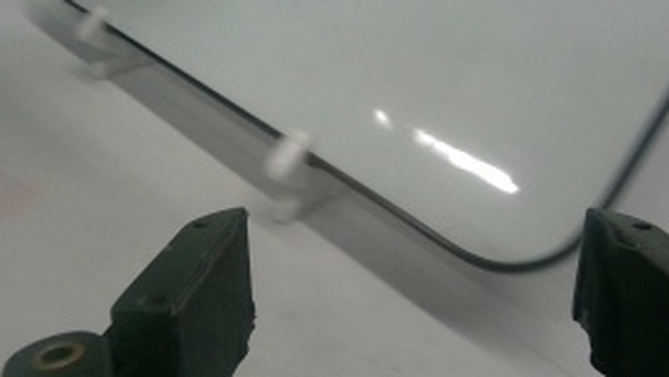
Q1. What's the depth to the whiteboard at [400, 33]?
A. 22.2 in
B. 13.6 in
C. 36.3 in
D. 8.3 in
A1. D

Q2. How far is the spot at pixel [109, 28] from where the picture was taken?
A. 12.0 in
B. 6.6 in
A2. A

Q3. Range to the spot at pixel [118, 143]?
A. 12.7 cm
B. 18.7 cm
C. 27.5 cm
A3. C

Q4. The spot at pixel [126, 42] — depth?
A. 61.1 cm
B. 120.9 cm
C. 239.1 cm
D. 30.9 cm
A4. D

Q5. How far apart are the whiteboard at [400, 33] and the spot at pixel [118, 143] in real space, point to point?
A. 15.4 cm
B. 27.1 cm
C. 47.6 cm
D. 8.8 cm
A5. A

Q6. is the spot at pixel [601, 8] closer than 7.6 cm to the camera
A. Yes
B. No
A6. B

